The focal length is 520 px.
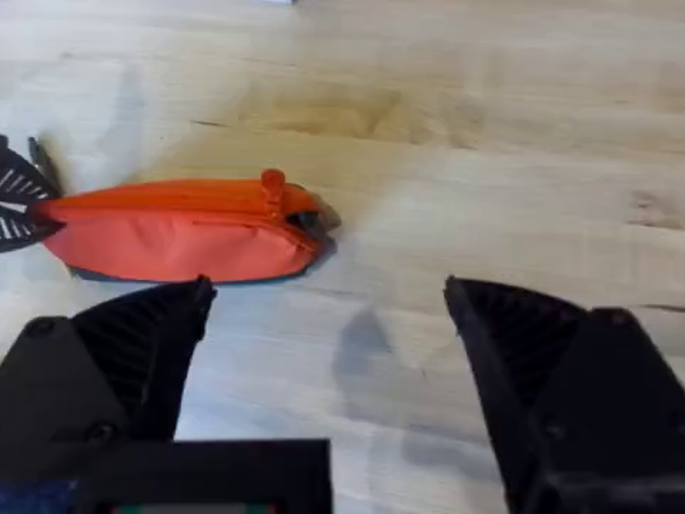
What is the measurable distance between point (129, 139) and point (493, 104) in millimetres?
328

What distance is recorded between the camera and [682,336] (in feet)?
1.25

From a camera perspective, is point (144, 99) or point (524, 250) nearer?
point (524, 250)

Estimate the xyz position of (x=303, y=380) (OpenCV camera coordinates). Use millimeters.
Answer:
(-32, 99, 419)

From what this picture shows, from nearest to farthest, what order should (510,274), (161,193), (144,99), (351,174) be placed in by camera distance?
(161,193), (510,274), (351,174), (144,99)

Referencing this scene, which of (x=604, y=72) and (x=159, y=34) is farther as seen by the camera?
(x=159, y=34)

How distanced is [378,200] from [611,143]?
0.18m

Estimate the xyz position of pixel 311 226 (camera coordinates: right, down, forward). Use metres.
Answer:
(-0.025, -0.025, 0.423)

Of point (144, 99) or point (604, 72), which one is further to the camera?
point (144, 99)

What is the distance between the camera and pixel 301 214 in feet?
1.27

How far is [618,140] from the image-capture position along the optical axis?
40.9cm

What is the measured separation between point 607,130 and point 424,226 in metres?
0.16

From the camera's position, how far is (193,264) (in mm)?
389

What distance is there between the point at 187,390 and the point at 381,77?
12.33 inches

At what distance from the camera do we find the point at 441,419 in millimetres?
397

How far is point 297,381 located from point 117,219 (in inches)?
7.31

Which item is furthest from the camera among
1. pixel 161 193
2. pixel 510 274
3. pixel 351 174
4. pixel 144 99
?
pixel 144 99

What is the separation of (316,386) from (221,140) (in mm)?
231

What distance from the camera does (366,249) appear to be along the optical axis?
1.404 ft

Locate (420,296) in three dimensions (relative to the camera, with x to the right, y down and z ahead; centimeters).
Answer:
(6.1, 3.1, 41.5)

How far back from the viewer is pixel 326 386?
0.41 metres

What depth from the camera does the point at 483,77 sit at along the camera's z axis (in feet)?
1.43

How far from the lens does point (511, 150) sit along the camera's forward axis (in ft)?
1.38
